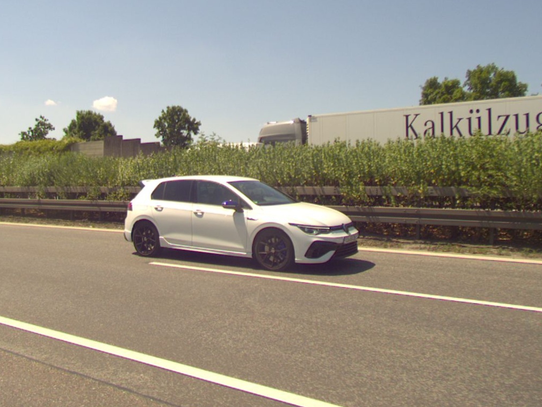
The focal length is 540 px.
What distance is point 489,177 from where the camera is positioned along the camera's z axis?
10789 millimetres

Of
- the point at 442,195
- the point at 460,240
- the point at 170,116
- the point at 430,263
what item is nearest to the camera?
the point at 430,263

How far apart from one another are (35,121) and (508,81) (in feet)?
159

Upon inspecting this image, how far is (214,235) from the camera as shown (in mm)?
10255

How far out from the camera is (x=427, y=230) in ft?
38.3

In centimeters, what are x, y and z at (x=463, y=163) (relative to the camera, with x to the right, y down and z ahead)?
(360, -76, 1096)

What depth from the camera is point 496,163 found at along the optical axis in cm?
1087

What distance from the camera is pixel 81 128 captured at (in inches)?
1937

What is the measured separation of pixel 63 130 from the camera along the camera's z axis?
5023cm

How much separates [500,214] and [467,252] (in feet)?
3.60

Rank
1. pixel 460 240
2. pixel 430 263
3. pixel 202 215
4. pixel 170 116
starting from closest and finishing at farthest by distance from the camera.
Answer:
pixel 430 263, pixel 202 215, pixel 460 240, pixel 170 116

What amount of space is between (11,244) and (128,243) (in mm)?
2919

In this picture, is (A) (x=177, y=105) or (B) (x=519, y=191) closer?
(B) (x=519, y=191)

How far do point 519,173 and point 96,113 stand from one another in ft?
152

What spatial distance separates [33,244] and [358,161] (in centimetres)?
718

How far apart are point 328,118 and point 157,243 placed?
16.4 m

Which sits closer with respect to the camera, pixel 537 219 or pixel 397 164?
pixel 537 219

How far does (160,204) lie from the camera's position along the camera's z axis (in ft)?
32.0

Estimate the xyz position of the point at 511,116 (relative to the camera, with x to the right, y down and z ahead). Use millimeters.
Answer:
(8567, -3123, 20944)

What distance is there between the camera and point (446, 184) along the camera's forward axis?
36.4 feet

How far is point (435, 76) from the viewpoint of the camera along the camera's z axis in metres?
33.9

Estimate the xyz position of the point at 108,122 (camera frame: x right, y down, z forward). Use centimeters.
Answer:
(-1622, -785, 5148)
